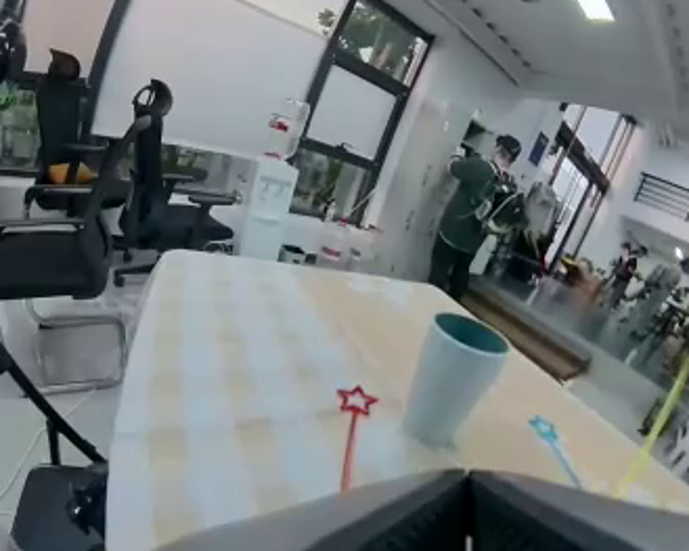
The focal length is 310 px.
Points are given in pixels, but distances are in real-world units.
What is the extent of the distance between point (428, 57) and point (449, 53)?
0.231 metres

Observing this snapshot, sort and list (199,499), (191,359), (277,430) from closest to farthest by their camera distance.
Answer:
1. (199,499)
2. (277,430)
3. (191,359)

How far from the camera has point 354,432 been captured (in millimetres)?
283

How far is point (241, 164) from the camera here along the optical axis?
2.901 meters

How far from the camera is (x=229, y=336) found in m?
0.392

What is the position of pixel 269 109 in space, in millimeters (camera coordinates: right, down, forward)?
(-713, -1424, 2771)

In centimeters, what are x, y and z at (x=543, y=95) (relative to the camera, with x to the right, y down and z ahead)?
(213.0, -223.0, 298.3)

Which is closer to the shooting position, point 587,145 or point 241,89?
point 241,89

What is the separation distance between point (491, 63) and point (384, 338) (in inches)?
152.19

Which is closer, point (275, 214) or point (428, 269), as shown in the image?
point (275, 214)

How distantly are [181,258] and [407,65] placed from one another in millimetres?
3396

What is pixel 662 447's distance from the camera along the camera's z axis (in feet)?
4.345

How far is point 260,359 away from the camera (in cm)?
36.3

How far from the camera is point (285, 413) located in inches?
11.45

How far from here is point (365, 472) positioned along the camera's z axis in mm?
240

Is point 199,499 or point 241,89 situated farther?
point 241,89

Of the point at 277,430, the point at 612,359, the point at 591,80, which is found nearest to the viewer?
the point at 277,430

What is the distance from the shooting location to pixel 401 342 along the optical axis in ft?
1.557

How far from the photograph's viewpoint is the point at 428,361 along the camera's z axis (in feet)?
0.860

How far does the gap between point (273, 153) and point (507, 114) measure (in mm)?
2858

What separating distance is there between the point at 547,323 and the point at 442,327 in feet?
9.783

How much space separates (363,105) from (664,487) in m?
3.467

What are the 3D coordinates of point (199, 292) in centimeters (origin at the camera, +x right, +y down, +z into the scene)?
(-20.9, 2.1, 47.3)
